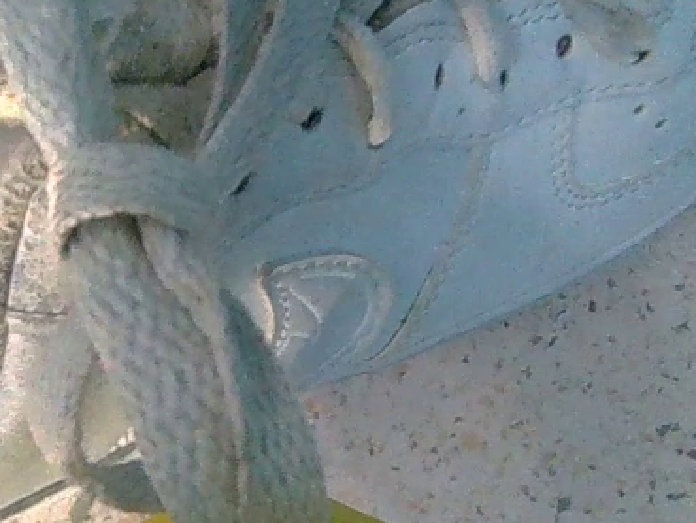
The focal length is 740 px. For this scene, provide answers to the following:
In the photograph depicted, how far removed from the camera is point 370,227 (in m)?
0.112

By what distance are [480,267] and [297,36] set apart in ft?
0.226

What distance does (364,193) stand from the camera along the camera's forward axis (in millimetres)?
107

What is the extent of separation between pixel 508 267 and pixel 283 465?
87 millimetres

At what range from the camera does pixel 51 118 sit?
6.2 centimetres

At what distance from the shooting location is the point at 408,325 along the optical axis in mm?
136

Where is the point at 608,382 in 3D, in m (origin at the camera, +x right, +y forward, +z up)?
(0.063, 0.191, -0.030)

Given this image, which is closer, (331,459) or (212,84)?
(212,84)

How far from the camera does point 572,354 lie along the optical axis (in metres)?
0.190

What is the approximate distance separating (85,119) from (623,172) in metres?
0.110

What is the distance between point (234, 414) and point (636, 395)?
6.06 inches

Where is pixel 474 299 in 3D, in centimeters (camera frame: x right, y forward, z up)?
(2.3, 14.3, -0.7)

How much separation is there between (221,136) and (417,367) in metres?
0.121

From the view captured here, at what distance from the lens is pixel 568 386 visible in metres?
0.190

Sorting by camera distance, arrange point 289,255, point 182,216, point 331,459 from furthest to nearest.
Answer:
1. point 331,459
2. point 289,255
3. point 182,216

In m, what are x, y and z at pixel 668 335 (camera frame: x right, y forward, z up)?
(0.079, 0.194, -0.018)

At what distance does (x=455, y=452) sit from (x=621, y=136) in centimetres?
8.5

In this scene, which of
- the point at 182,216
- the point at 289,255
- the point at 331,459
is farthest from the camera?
the point at 331,459

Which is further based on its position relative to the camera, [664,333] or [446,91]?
[664,333]

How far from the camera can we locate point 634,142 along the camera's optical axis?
14.3 cm

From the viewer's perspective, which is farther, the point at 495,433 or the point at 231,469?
the point at 495,433

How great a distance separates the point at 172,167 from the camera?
6.4 centimetres

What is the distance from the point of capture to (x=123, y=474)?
0.259ft
